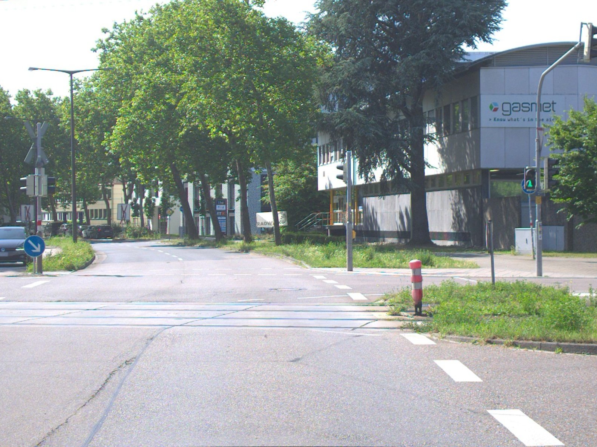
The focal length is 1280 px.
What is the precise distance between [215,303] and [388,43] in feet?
129

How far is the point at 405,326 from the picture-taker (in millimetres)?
17568

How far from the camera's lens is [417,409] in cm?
989

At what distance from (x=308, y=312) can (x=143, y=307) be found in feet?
10.4

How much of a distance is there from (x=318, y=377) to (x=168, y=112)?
58283 mm

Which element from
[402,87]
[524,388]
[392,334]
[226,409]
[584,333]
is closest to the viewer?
[226,409]

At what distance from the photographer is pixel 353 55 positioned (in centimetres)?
6048

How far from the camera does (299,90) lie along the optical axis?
191ft

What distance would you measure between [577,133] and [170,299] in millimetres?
28328

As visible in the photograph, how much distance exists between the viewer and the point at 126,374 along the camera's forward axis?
39.1 ft

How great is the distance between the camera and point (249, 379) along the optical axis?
1161 centimetres

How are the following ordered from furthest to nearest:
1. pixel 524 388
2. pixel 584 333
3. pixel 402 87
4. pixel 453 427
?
pixel 402 87
pixel 584 333
pixel 524 388
pixel 453 427

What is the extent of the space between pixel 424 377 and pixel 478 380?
1.63 ft

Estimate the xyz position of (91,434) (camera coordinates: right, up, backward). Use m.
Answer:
(-1.43, -1.46, -8.85)

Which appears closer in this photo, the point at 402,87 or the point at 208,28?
the point at 208,28

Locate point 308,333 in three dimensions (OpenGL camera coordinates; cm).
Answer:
(12, -140, -1640)

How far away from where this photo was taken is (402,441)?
339 inches

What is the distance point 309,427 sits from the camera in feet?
30.2

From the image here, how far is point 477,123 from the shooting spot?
62.7 metres

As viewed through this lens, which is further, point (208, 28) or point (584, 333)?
point (208, 28)

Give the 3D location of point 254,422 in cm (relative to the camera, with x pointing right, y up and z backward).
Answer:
(-32, -145, -931)

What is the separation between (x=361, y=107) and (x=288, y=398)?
51.4 m

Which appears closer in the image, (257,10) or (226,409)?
(226,409)
